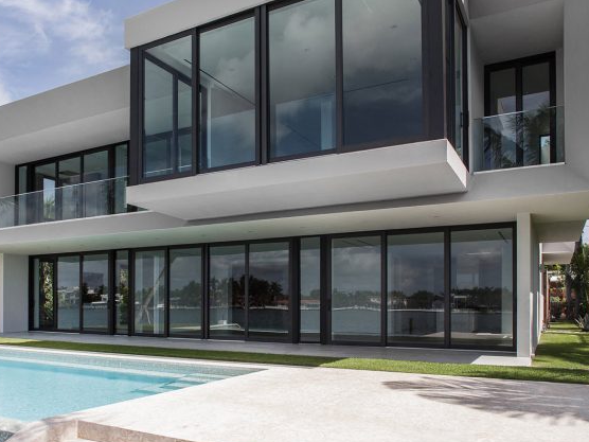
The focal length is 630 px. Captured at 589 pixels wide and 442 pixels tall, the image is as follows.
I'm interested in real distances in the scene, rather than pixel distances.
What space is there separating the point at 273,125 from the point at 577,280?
20.8m

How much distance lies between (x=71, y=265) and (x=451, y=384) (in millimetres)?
14129

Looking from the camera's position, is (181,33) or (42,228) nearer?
(181,33)

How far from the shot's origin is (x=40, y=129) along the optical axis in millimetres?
16234

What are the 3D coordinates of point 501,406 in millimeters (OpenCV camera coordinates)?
(2241, 2012, 7274)

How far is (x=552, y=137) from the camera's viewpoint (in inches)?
437

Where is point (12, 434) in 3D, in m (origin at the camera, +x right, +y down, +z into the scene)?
(-2.69, 2.03, 5.89)

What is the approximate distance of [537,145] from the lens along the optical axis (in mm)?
11173

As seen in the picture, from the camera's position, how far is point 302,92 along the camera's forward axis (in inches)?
412

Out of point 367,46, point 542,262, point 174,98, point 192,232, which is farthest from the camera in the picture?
point 542,262

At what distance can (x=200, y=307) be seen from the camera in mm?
16385

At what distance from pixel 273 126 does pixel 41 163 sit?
1189cm

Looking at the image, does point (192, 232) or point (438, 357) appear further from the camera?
point (192, 232)

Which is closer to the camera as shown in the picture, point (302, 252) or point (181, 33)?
point (181, 33)

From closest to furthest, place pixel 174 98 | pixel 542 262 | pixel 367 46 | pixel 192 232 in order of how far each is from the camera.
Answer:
pixel 367 46, pixel 174 98, pixel 192 232, pixel 542 262

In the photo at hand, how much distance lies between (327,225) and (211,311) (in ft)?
14.7

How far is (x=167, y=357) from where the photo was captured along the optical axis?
1159cm

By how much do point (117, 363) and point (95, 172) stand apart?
813 cm

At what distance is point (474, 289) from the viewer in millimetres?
13120

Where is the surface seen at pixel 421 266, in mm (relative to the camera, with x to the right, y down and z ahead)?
(2622, 935, 13565)

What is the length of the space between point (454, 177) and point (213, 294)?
8079 mm

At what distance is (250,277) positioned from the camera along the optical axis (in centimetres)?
1552

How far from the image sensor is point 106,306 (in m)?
18.4
